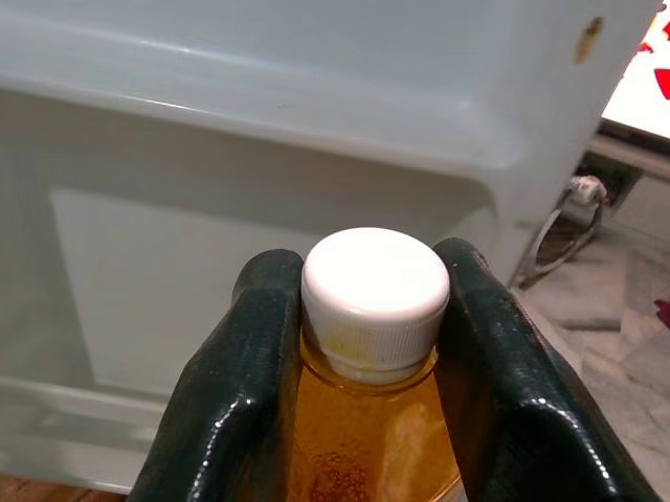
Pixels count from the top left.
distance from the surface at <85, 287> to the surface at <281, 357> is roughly thirty-three centimetres
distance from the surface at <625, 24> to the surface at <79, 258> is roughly thirty-five centimetres
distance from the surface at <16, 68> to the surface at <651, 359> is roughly one hundred thirty-two centimetres
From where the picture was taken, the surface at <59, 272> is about thirty-two centimetres away.
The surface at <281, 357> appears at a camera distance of six centimetres.
